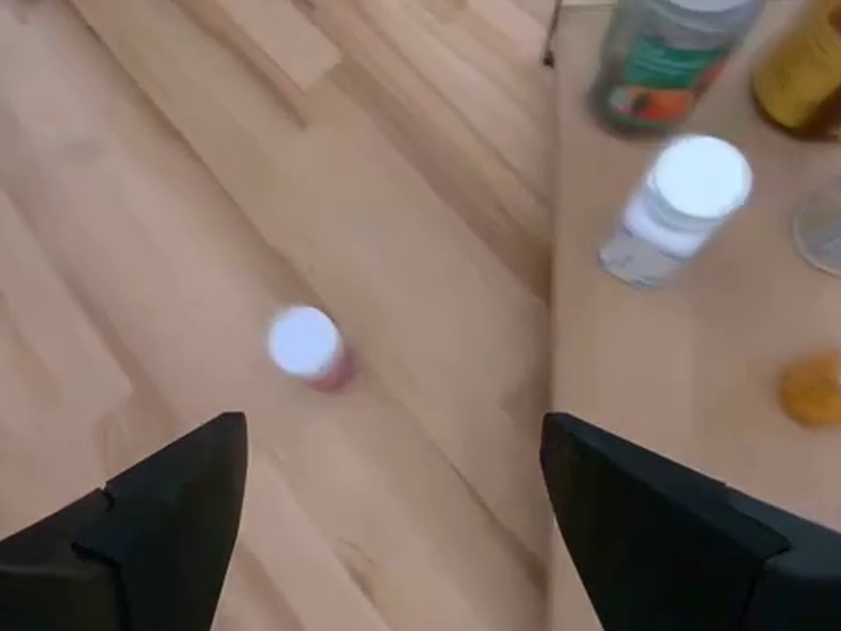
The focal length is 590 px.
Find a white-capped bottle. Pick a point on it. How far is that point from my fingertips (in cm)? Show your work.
Where the fingertips would meet: at (401, 436), depth ≈ 10.9 cm
White-capped bottle: at (691, 192), depth ≈ 25.6 cm
Ahead = object depth - fingertip depth = 25.6 - 10.9 = 14.7 cm
Right of the fingertips ≈ 14.2 cm
Down from the fingertips ≈ -8.1 cm
Straight-line distance = √(ahead² + right² + down²) = √(14.7² + 14.2² + (-8.1)²) = 22.0 cm
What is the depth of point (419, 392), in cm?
38.4
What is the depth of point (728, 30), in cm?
26.6
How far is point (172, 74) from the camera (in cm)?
47.3
